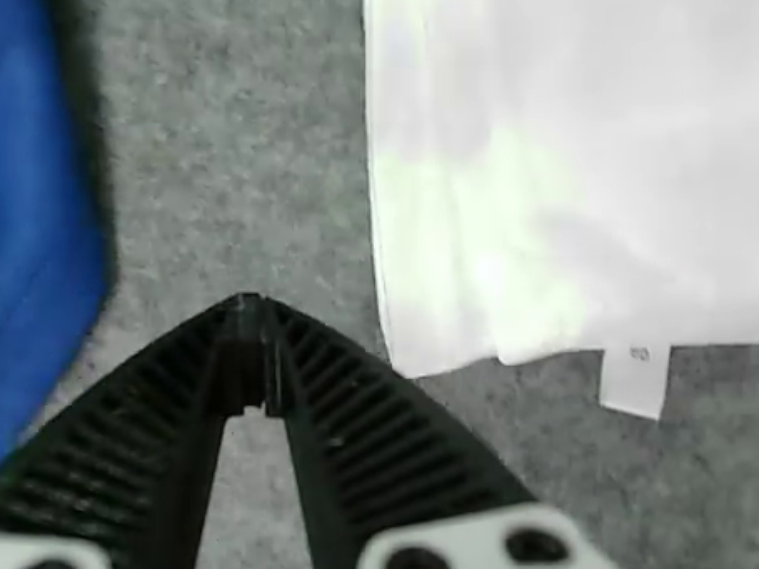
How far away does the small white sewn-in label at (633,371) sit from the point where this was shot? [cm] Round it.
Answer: 19 cm or so.
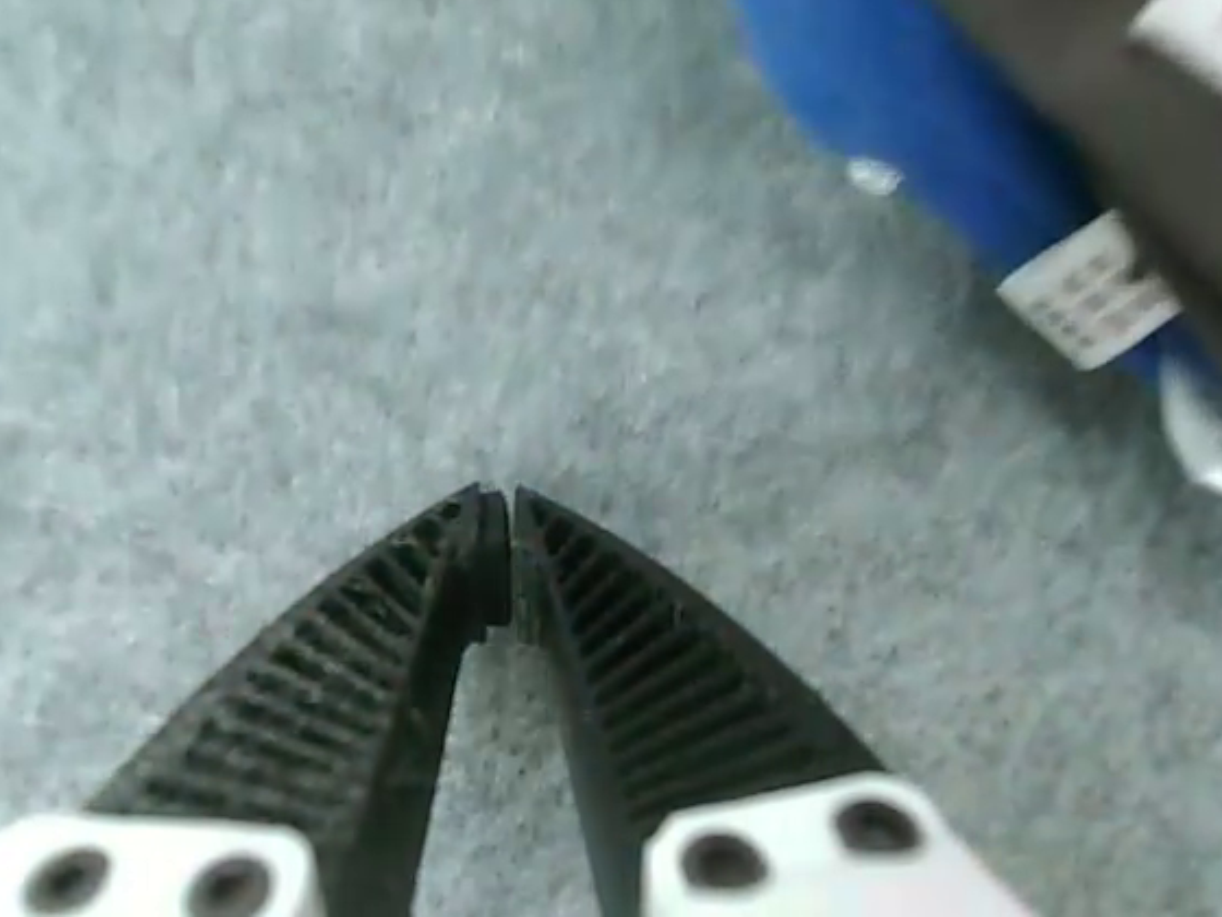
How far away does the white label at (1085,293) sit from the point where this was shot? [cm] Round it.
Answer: 10 cm or so.
